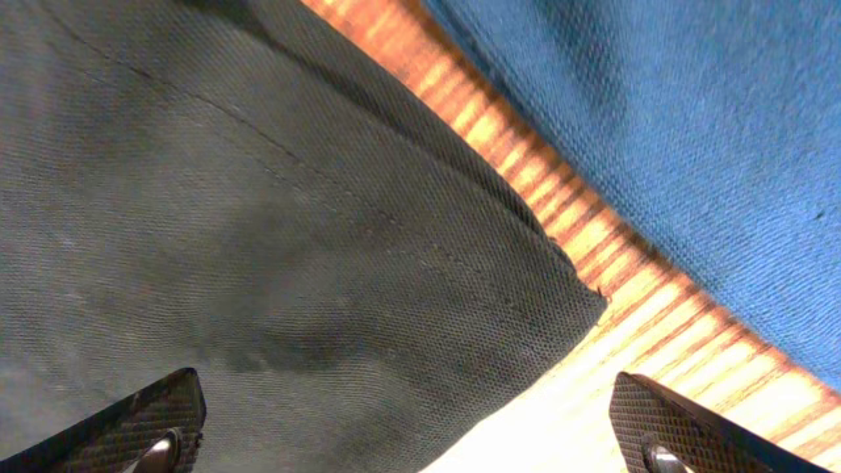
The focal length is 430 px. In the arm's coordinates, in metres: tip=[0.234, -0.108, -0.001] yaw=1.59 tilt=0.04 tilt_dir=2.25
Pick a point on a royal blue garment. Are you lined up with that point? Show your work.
Royal blue garment: at (678, 92)
Going straight down, the gripper lands at: (414, 357)
Offset right in the image ~ 0.048 m
Offset up in the image ~ 0.063 m
Image right, in the arm's axes = (cos(yaw), sin(yaw)) = (cos(1.59), sin(1.59)) = (-0.019, 1.000)
Image up, in the arm's axes = (-sin(yaw), cos(yaw)) = (-1.000, -0.019)
Move = offset right * image right + offset up * image up = 0.048 * (-0.019, 1.000) + 0.063 * (-1.000, -0.019) = (-0.064, 0.047) m
Goal = tip + move = (0.234, -0.108) + (-0.064, 0.047) = (0.170, -0.061) m
Distance to move = sqrt((-0.064)**2 + 0.047**2) = 0.079 m
Lined up (within 0.02 m)? 0.079 >= 0.02, so no
